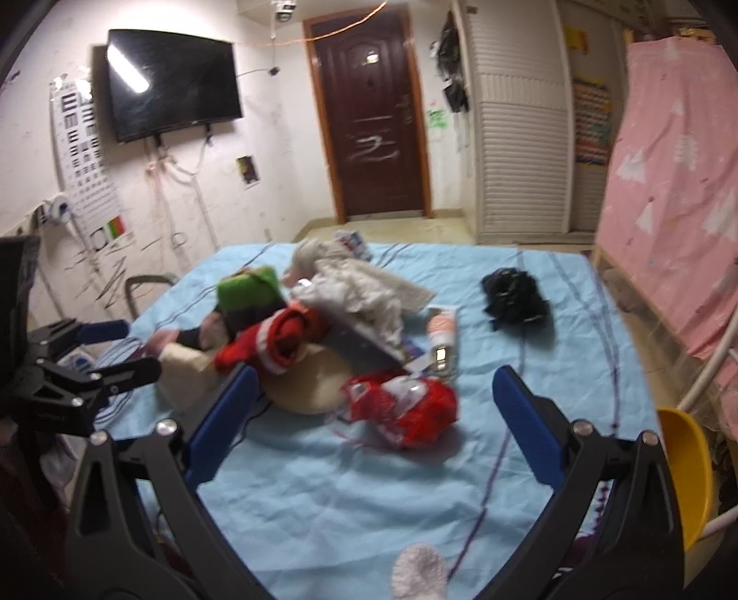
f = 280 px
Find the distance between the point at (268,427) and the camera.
around 0.167 m
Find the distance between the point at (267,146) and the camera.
around 1.873 m
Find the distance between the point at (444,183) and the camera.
around 2.369 m
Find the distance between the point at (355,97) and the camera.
around 2.053 m
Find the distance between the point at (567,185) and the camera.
around 1.617 m
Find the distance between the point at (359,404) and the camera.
around 0.147 m
